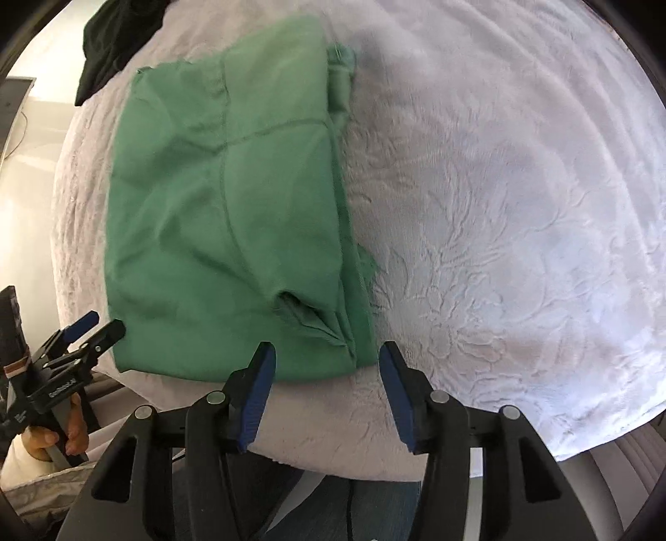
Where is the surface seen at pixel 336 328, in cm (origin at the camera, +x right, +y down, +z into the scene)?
(0.5, 2.6, 14.7)

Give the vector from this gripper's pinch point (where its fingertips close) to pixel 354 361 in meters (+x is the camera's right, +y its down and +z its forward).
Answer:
(0.015, 0.012, 0.025)

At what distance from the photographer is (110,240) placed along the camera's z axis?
0.180 m

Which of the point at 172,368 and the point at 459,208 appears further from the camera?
the point at 172,368

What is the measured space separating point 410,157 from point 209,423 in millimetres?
173

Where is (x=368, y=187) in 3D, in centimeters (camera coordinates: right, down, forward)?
(2.6, -6.1, 15.6)

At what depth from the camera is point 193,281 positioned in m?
0.170

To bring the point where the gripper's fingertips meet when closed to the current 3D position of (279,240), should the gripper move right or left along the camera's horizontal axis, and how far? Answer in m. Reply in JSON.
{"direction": "left", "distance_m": 0.027}

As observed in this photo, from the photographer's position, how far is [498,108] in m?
0.123

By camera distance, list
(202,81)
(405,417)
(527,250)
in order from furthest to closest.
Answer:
(202,81), (527,250), (405,417)

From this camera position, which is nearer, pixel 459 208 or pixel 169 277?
pixel 459 208

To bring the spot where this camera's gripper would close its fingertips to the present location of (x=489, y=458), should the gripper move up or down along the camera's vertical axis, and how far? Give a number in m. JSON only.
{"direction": "down", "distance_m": 0.019}

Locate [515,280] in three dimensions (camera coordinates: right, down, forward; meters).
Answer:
(0.113, -0.002, 0.125)

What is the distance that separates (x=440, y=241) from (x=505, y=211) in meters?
0.049

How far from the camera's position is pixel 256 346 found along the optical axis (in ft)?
0.541

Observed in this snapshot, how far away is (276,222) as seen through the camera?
133mm

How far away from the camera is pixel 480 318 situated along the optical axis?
0.136 metres

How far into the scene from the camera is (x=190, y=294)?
0.558ft

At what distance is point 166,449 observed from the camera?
5.9cm

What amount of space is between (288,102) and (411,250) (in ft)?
0.391

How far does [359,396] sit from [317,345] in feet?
0.165

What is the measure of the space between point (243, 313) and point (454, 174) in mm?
164

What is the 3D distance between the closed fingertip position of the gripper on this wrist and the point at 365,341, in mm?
34

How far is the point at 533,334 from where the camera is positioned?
0.406ft

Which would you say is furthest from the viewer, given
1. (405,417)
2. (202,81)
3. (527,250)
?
(202,81)

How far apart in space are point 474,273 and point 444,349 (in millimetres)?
50
